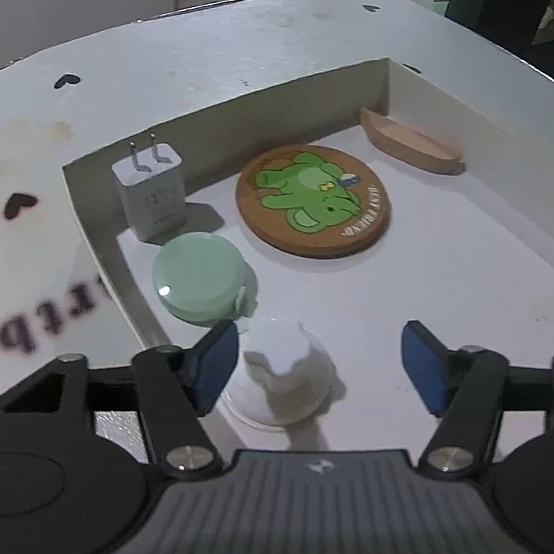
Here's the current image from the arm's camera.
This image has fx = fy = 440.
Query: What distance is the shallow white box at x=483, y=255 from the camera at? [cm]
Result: 27.4 cm
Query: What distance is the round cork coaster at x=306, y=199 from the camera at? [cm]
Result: 27.5 cm
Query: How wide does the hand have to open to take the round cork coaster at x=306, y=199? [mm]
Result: 97 mm
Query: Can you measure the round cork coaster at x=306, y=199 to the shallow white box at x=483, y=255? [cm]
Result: 12.0 cm
